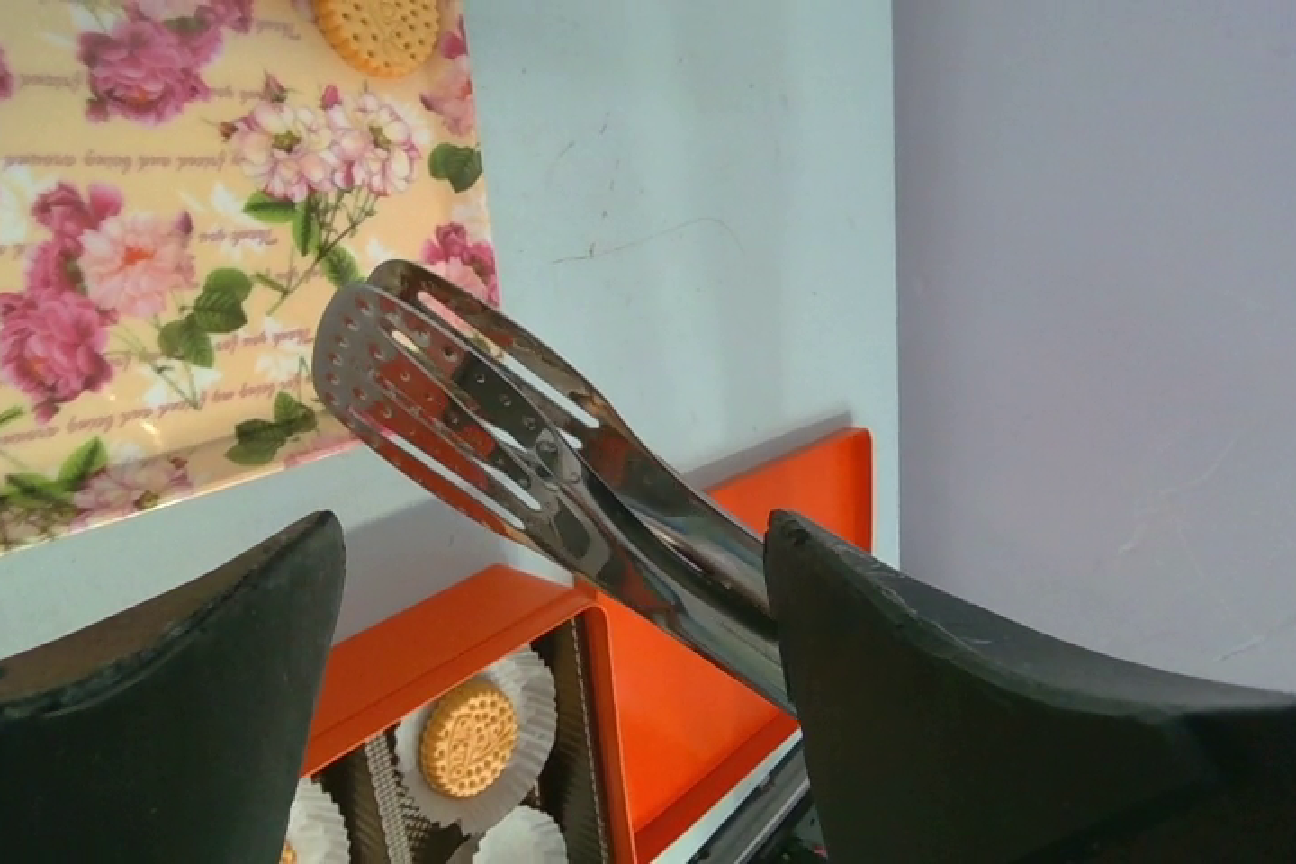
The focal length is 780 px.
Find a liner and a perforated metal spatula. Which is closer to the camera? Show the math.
Liner: pixel (521, 675), depth ≈ 34.4 cm
Perforated metal spatula: pixel (458, 396), depth ≈ 15.7 cm
Comparison: 15.7 < 34.4
Closer: perforated metal spatula
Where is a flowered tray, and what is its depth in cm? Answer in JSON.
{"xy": [108, 175], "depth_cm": 22.6}
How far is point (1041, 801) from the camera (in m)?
0.06
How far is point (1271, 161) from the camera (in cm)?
50.5
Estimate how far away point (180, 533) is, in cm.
25.5
